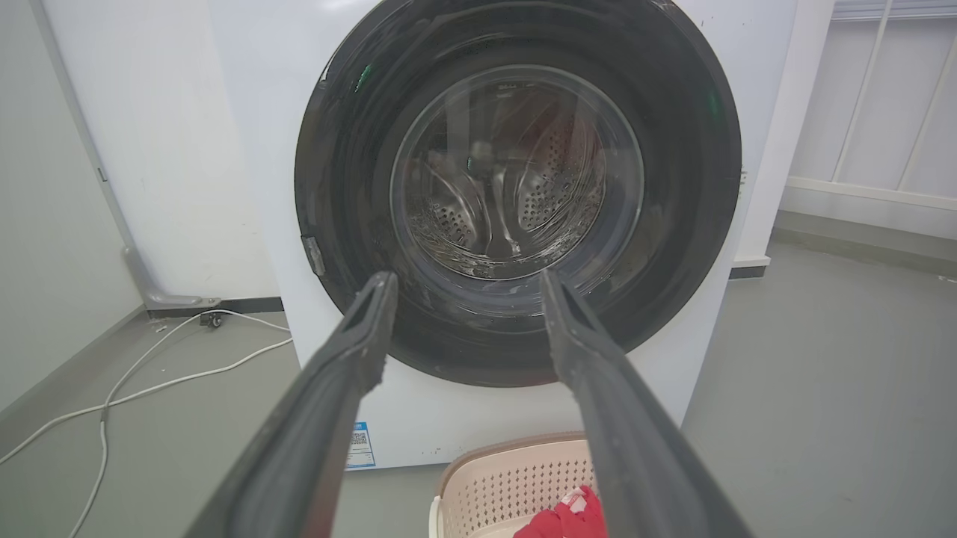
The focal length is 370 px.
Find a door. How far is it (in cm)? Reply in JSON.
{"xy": [344, 187], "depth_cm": 39.9}
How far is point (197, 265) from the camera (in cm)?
106.5
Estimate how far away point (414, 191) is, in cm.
46.1
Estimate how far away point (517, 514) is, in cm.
55.6
